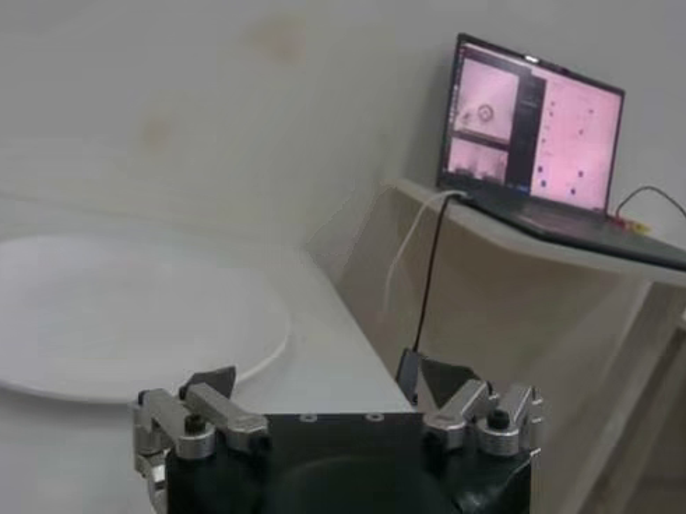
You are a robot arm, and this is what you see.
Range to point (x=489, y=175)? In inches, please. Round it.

~30 inches.

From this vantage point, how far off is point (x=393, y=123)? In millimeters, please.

~790 millimeters.

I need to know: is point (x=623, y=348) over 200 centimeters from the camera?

Nope.

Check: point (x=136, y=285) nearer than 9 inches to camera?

Nope.

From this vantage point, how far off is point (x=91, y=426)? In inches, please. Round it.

~11 inches.

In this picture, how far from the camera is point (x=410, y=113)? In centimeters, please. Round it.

~79 centimeters.

